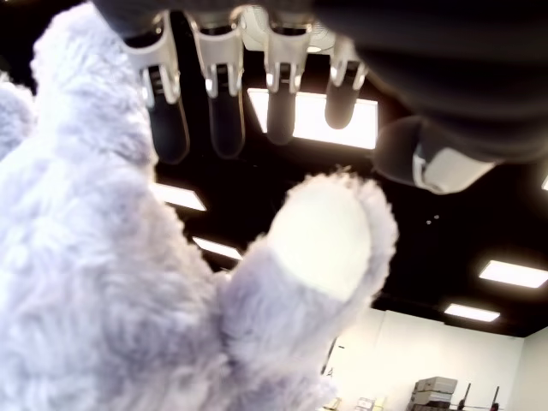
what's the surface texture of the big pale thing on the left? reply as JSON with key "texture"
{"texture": "fluffy"}
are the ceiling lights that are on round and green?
no, rectangular and white
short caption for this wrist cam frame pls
Robot hand above a plush toy
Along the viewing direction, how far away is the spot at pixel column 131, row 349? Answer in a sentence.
The spot at pixel column 131, row 349 sits 6.8 cm from the camera.
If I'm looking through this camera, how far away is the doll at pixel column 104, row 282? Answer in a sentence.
In this image, the depth of the doll at pixel column 104, row 282 is roughly 6.9 cm.
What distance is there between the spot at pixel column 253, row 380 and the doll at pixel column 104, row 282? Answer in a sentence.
The Euclidean distance from the spot at pixel column 253, row 380 to the doll at pixel column 104, row 282 measures 6.8 cm.
